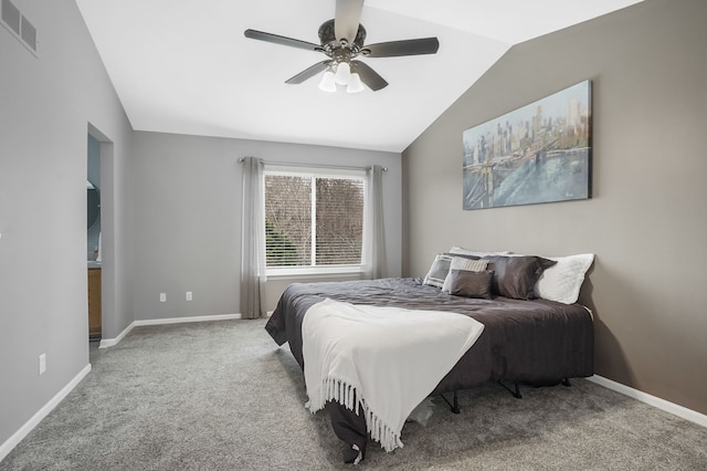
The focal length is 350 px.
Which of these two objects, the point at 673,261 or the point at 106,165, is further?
the point at 106,165

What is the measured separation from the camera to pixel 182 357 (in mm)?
3336

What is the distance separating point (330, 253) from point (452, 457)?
3.77 metres

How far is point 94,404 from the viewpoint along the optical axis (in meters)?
2.44

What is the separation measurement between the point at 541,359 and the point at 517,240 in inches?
55.0

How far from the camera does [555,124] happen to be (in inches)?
120

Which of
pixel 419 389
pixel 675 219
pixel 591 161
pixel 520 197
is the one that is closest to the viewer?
pixel 419 389

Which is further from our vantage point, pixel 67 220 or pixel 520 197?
pixel 520 197

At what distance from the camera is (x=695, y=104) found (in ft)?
7.26

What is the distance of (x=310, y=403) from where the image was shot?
2209 mm

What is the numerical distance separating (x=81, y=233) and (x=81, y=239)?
5 centimetres

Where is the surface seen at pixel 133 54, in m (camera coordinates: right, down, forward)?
(-2.08, -1.71, 3.34)

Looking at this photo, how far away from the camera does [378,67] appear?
3.64m

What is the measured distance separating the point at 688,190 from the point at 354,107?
326 cm

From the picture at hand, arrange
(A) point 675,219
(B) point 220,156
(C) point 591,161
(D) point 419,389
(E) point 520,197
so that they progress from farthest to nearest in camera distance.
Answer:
(B) point 220,156, (E) point 520,197, (C) point 591,161, (A) point 675,219, (D) point 419,389

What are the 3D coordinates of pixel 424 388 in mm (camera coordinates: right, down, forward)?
(397, 852, 1970)

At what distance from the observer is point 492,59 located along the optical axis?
3682 millimetres

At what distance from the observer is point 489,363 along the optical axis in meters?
2.23

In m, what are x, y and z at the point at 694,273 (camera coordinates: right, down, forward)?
(2.13, 0.24, 2.21)

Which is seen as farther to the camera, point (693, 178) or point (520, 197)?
point (520, 197)

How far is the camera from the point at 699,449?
1.90 m

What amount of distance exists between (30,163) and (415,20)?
3.02m

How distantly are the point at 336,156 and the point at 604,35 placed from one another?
3.41 m
